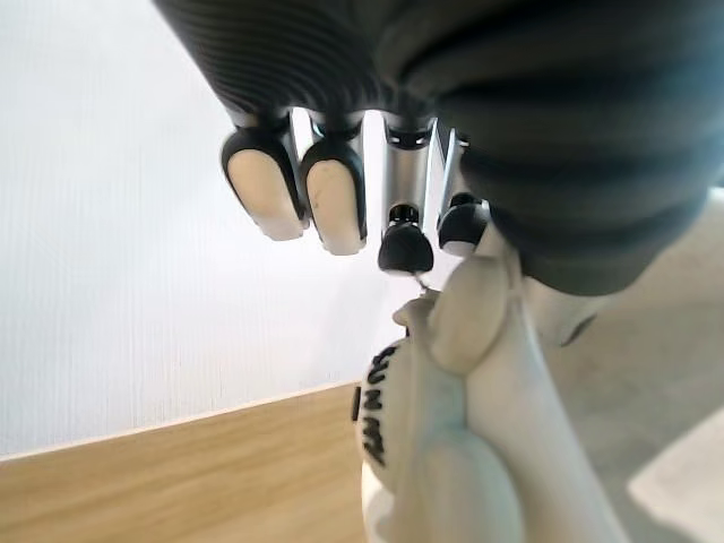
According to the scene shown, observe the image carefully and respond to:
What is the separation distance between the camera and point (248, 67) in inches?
2.67

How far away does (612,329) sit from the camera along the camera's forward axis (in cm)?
9.2

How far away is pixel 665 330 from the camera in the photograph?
9.2 centimetres

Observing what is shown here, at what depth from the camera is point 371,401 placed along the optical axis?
75 mm

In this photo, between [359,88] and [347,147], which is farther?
[347,147]

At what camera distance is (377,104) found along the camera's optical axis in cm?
8.3

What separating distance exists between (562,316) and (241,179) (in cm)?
8.6

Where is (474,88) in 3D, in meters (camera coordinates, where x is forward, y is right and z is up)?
(0.049, 0.014, 0.027)

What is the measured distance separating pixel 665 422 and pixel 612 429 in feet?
0.054

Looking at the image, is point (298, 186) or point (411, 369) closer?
point (411, 369)

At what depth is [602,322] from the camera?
9.2cm

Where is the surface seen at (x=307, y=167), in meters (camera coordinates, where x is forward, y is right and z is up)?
(0.100, -0.019, 0.033)

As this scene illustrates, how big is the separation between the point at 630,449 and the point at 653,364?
0.074 feet

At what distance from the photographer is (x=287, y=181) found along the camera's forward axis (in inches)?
3.85

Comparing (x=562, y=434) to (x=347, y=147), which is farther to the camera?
(x=347, y=147)

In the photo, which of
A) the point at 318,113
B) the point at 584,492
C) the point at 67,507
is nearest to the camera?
the point at 584,492

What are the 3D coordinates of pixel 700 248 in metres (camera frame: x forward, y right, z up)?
(0.092, 0.089, 0.009)

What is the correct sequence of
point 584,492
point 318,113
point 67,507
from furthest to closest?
point 67,507 > point 318,113 > point 584,492

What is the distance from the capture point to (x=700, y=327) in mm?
92

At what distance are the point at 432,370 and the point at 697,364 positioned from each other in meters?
0.078

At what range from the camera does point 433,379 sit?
0.218 ft

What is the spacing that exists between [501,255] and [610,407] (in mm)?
53

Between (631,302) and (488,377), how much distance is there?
0.059 metres
